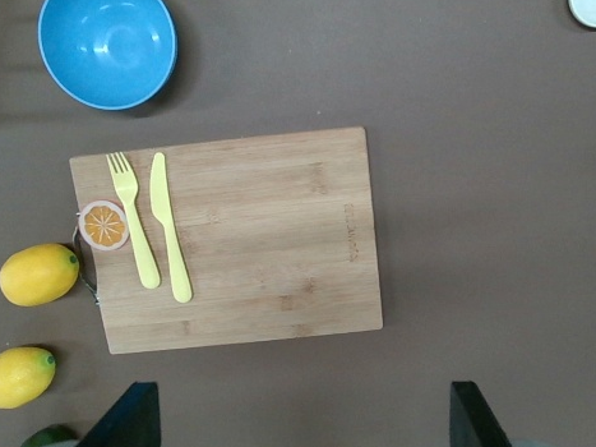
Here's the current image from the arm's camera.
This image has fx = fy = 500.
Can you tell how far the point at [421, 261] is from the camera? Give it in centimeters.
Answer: 57.4cm or so.
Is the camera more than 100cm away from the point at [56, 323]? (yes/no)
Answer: no
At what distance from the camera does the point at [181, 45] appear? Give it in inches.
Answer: Estimated at 21.3in.
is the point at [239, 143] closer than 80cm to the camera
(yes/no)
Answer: yes
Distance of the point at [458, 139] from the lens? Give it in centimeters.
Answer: Around 54.1cm.
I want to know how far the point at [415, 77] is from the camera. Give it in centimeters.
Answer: Its depth is about 53.0cm.
